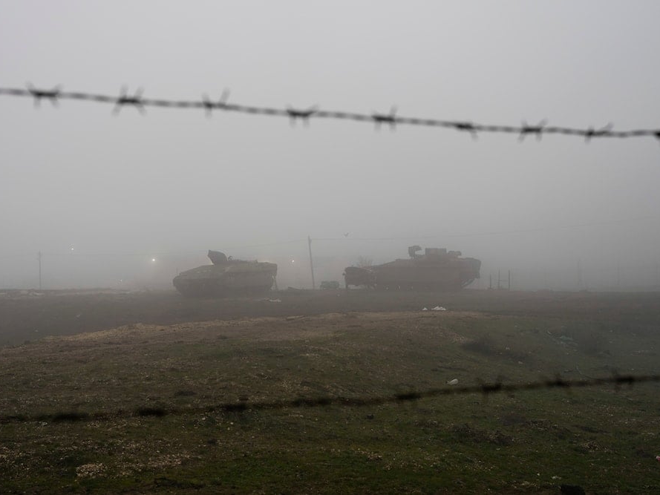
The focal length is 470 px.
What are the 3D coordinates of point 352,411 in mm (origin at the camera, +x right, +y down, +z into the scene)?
(449, 3364, 9611)

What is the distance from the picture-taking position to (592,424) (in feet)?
32.9

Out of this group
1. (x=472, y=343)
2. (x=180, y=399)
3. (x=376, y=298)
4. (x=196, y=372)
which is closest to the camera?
(x=180, y=399)

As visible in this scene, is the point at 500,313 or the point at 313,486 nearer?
the point at 313,486

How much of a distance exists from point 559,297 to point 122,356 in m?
31.7

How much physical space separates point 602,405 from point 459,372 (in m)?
3.54

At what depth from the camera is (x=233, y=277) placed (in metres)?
36.8

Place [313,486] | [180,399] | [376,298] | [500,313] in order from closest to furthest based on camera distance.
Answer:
[313,486], [180,399], [500,313], [376,298]

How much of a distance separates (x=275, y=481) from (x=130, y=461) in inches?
82.4

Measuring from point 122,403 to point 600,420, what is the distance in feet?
32.5

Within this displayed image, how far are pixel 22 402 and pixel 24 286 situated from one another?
7887 centimetres

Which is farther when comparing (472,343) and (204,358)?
(472,343)

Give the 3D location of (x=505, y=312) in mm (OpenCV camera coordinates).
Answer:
(9621, 3560, 26034)

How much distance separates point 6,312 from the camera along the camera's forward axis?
2806cm

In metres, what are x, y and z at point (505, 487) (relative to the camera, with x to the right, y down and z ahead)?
(2.53, 3.47, 6.85)

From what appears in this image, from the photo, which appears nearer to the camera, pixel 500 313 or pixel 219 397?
pixel 219 397

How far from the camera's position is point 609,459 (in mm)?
8239

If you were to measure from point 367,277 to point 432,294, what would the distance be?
632 centimetres

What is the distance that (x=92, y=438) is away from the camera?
7.09m

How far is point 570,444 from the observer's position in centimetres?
886

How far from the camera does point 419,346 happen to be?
51.2 ft

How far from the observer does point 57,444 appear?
22.3ft

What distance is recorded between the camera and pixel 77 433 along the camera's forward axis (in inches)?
286
